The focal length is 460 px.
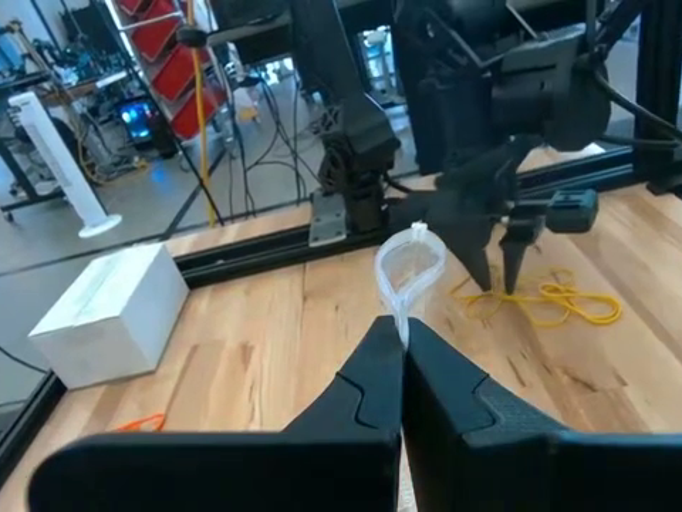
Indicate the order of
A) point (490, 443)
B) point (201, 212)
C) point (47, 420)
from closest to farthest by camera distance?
point (490, 443) < point (47, 420) < point (201, 212)

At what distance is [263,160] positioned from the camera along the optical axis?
11.085 ft

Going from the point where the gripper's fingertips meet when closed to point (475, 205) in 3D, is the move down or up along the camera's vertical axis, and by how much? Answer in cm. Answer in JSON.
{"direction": "up", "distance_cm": 6.0}

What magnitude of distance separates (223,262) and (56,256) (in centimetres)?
282.4

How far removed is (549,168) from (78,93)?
4.06 meters

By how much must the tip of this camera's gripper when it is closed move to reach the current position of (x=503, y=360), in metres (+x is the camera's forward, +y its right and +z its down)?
(0.274, 0.123, 0.068)

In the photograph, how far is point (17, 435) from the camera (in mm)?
451

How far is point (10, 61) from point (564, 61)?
4.38m

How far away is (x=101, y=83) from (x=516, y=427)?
4538 mm

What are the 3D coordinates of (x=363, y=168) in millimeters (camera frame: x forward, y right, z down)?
(537, 26, -102)

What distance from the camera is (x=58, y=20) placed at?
3.93m

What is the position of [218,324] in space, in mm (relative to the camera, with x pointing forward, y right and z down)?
(543, -143, 80)

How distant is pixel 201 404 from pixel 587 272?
397 millimetres

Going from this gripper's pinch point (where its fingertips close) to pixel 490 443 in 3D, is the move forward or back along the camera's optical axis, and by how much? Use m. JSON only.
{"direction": "back", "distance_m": 0.056}

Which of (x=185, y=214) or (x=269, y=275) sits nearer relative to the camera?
(x=269, y=275)

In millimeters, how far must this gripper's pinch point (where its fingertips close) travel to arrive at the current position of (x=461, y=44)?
294

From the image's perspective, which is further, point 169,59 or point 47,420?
point 169,59

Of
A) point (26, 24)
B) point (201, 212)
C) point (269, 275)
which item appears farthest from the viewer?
point (26, 24)

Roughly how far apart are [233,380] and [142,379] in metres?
0.11

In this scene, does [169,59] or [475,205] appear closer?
[475,205]

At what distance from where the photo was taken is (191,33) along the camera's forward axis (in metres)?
0.93

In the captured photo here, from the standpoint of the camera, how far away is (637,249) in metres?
0.45

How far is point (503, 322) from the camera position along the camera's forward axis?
42.0 cm

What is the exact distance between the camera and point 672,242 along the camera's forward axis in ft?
1.46

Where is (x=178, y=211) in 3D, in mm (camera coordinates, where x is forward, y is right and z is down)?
(3066, -1064, -294)

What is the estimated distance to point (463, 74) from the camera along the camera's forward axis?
0.35m

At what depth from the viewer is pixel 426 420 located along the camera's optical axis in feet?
0.25
